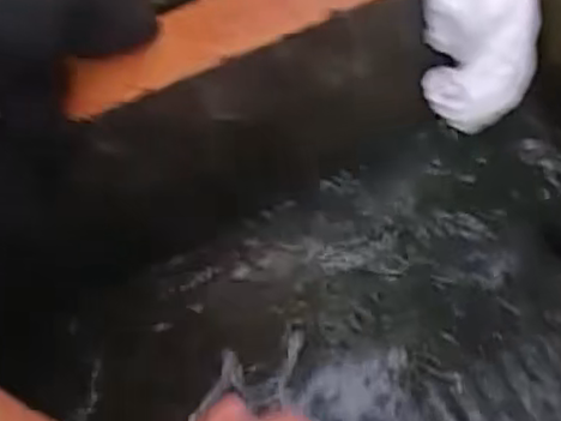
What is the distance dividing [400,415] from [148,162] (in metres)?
0.263

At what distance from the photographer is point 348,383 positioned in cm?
56.3

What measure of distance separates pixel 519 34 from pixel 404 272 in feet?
0.822

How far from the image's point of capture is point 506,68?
609mm

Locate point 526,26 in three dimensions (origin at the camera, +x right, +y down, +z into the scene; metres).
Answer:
(0.186, -0.139, 0.594)

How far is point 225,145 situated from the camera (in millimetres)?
654

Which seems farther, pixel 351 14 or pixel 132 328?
pixel 132 328

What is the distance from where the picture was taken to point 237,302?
753mm

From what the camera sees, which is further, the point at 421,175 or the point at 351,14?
the point at 421,175

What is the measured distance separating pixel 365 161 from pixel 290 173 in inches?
3.21

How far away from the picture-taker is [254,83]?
2.002 feet

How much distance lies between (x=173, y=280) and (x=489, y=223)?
29.0 cm

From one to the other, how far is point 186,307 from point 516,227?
308 millimetres

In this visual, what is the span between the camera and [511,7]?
0.584 meters

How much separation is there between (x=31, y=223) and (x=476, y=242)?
37.5 cm

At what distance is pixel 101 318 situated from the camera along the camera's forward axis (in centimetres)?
74.4

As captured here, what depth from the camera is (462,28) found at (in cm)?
59.8

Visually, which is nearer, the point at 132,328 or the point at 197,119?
the point at 197,119

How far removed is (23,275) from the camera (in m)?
0.677

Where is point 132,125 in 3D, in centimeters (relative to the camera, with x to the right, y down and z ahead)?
(-10.1, -6.0, 59.8)

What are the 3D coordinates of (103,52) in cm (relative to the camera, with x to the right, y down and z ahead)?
(-11.6, -10.7, 57.2)
